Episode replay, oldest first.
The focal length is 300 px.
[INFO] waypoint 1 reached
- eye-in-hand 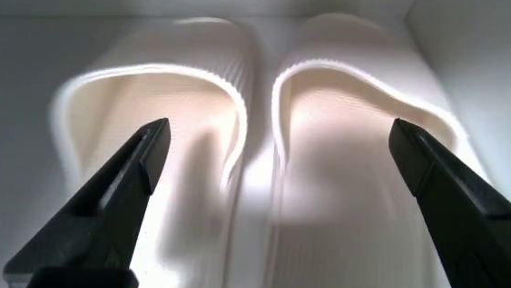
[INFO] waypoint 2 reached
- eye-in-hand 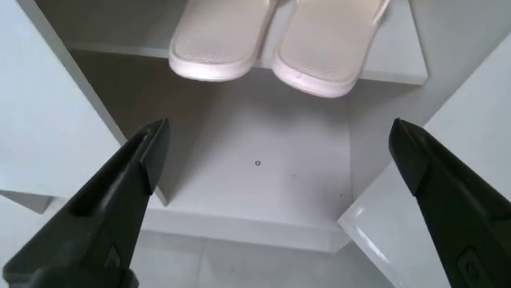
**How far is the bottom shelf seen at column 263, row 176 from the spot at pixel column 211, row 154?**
Estimated: 0.088 m.

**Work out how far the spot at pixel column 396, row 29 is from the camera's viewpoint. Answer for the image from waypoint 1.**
Maybe 0.237 m.

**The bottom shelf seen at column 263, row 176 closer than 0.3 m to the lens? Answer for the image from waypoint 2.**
No.

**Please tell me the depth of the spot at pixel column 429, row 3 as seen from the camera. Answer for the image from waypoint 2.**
It's roughly 0.264 m from the lens.

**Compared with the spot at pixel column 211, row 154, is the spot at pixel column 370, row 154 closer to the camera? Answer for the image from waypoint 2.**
Yes.

